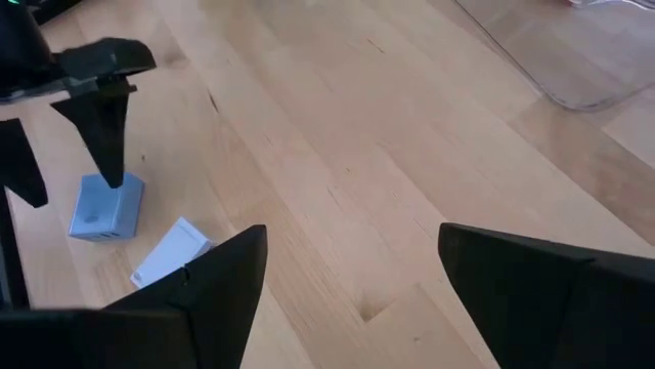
> Which side of the fingers is the light-blue block on, and how far over?
(A) 19.8 cm right (B) 19.8 cm left
B
> What's the forward offset of the light-blue block from the fingertips along the tool axis?
(A) 24.5 cm (B) 15.6 cm
B
